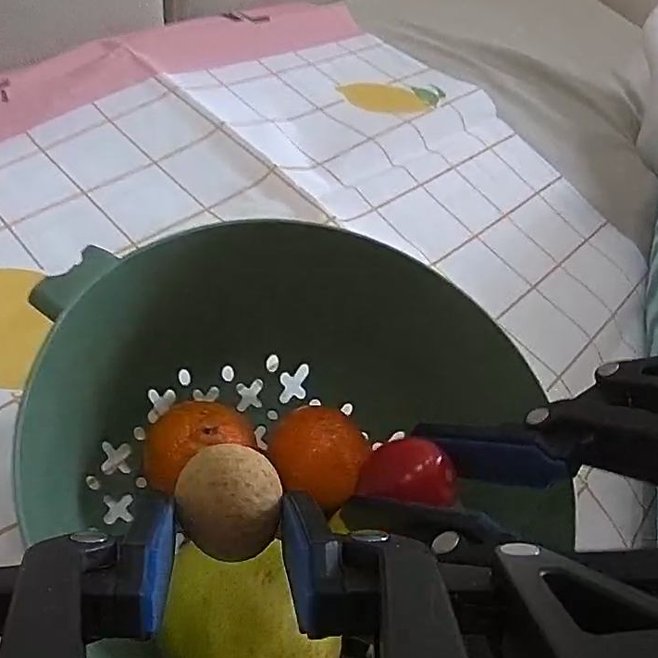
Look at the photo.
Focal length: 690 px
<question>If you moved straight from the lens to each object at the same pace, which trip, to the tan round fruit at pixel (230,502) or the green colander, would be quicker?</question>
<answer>the tan round fruit</answer>
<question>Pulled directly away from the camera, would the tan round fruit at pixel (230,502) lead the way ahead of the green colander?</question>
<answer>no</answer>
